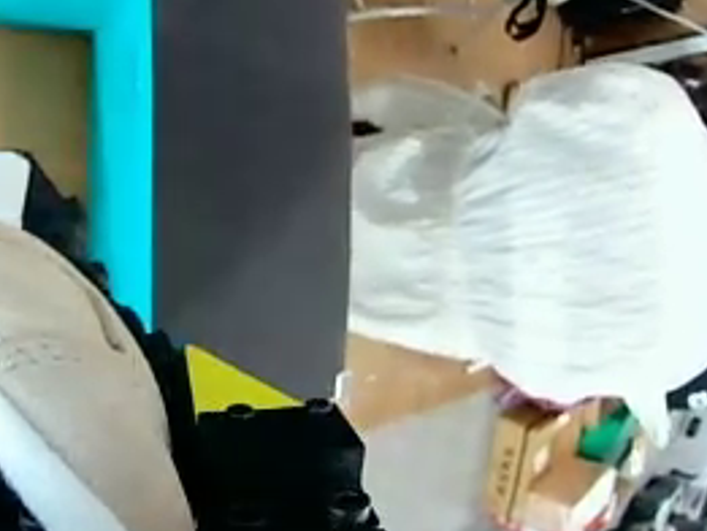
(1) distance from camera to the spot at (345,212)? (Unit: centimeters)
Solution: ~53.2 cm
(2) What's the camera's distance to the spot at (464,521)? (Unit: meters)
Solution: ~2.046 m
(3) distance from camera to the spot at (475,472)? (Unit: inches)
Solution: ~78.9 in
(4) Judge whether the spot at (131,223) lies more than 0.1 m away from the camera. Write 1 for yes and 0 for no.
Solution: 1
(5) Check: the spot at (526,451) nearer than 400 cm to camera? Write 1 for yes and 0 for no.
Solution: 1
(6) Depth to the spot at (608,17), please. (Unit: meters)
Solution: ~1.895 m
